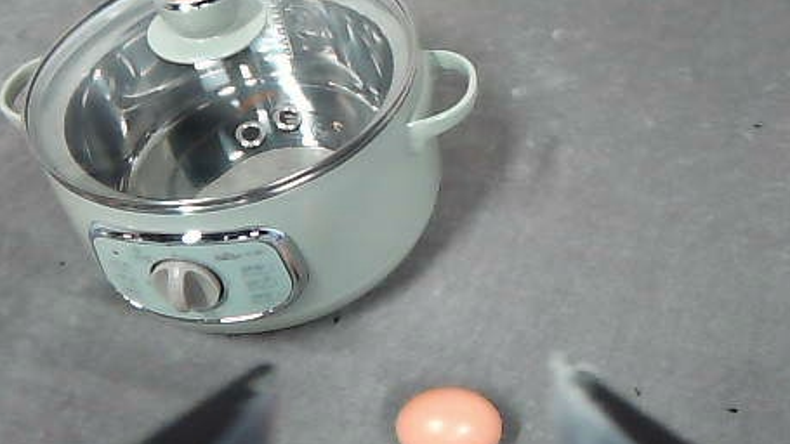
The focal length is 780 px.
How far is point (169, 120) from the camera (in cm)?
52.6
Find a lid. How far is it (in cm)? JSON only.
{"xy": [228, 80], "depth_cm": 53.4}
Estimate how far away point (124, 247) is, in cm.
42.2
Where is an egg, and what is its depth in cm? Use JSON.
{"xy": [447, 427], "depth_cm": 41.8}
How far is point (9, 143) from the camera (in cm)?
65.9
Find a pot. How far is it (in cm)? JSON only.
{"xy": [231, 129], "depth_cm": 54.9}
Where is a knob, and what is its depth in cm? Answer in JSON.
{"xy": [190, 285], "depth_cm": 42.7}
